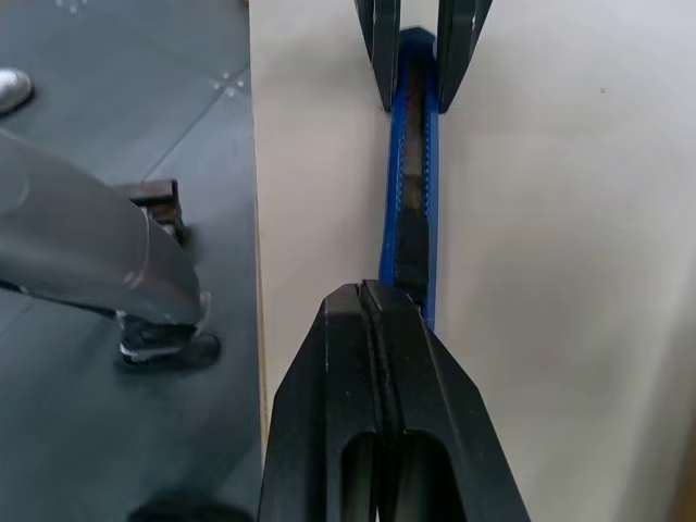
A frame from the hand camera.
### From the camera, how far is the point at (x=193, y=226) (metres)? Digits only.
0.923

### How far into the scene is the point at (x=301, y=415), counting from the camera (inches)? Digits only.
2.4

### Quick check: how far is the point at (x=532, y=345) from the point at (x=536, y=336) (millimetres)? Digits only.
3

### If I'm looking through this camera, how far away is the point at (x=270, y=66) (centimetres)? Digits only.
15.2

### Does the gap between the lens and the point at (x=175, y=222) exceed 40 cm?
yes

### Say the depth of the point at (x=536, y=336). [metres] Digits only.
0.119

